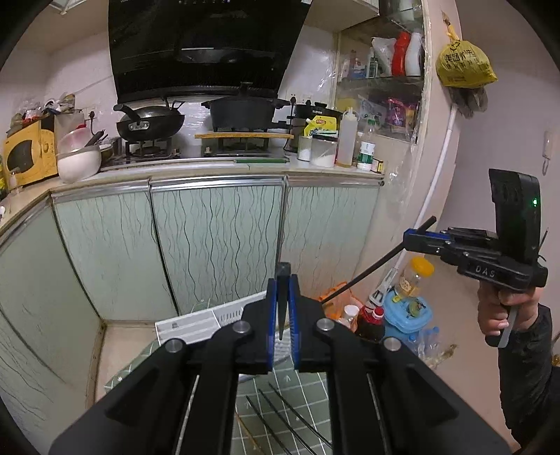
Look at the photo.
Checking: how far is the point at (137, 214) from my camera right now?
Approximately 23.9 in.
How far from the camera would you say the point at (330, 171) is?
Depth: 29.6 in.
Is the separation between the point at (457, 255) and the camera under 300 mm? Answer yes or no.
Yes.
